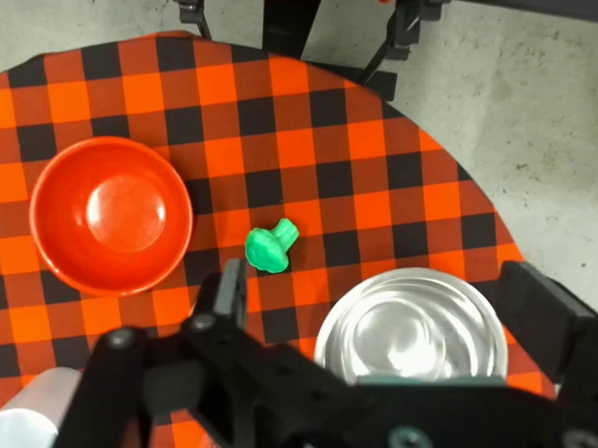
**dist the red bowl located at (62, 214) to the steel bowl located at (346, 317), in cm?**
31.8

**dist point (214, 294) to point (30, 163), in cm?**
45.8

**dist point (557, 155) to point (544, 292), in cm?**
132.4

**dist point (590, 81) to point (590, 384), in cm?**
144.8

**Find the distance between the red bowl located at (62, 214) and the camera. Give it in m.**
0.476

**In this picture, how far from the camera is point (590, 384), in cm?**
9.0

